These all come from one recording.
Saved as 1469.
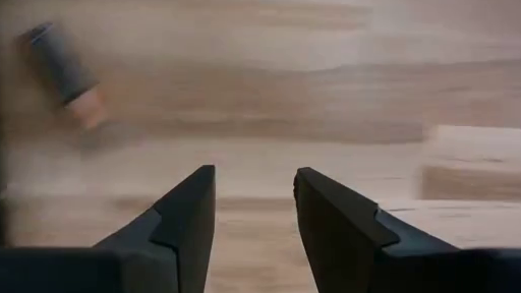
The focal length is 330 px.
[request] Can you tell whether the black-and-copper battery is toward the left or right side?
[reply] left
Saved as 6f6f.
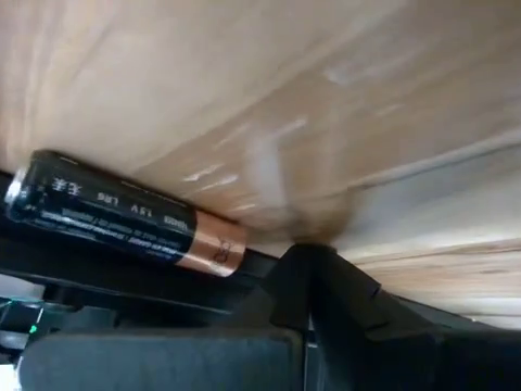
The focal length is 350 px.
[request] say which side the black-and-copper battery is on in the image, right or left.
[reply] left
